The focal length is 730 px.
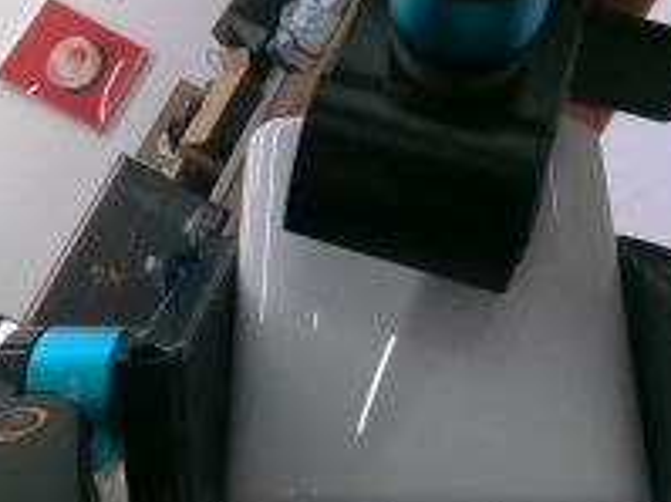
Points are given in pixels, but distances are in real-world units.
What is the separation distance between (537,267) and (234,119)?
3057 mm

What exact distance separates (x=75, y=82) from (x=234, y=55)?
27.83 inches

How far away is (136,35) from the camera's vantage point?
340.6cm

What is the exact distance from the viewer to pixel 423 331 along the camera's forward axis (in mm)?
88

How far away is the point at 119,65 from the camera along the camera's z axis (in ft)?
10.997

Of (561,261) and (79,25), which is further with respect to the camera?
(79,25)

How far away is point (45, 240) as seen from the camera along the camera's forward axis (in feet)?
10.146

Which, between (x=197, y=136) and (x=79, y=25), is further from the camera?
(x=79, y=25)

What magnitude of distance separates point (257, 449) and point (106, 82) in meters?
3.473

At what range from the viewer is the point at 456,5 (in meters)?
0.082

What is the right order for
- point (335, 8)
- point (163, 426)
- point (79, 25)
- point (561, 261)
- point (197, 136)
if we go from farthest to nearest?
1. point (79, 25)
2. point (197, 136)
3. point (335, 8)
4. point (561, 261)
5. point (163, 426)

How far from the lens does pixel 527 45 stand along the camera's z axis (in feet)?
0.297

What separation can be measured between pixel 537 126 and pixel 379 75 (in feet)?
0.069

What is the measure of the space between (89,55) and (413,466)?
354.0 centimetres

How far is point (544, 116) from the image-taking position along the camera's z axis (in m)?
0.092

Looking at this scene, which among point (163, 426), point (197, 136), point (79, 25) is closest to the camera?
point (163, 426)

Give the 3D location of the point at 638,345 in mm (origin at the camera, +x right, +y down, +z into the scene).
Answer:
(37, 12, 88)

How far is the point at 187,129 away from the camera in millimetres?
3263

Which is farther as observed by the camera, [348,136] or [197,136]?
[197,136]

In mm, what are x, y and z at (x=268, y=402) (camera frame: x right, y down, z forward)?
(-8, 18, 86)

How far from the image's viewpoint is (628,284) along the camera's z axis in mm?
92

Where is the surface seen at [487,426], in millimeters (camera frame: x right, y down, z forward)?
(18, 20, 83)
